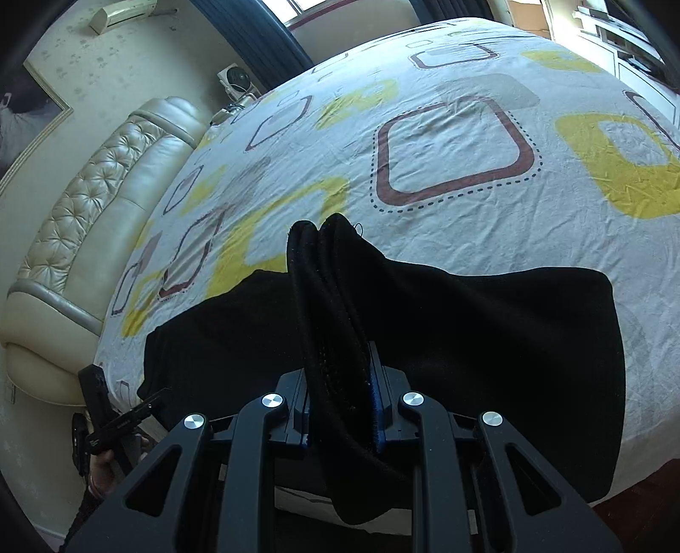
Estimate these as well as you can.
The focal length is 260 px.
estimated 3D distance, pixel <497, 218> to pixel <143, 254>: 45.0 inches
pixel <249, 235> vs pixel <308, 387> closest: pixel <308, 387>
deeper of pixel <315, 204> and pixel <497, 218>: pixel <315, 204>
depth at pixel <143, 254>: 32.2 inches
